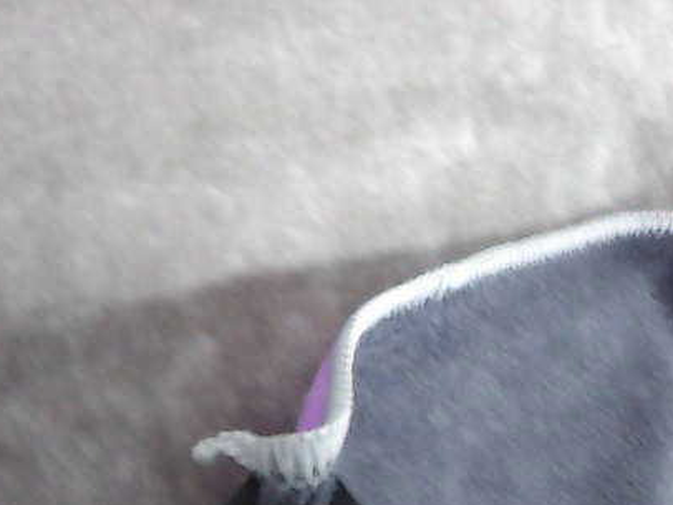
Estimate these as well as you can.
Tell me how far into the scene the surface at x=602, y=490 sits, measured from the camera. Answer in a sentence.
The depth is 0.207 m.
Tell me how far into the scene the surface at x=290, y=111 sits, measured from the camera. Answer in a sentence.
The depth is 0.153 m.
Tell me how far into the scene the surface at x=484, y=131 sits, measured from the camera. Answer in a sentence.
The depth is 0.193 m.
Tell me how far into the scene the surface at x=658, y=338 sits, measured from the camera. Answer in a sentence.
The depth is 0.232 m.
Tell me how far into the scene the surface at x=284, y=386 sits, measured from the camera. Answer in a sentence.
The depth is 0.147 m.
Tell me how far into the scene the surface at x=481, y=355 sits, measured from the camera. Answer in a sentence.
The depth is 0.185 m.
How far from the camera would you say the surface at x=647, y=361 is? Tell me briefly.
Looks like 0.227 m.
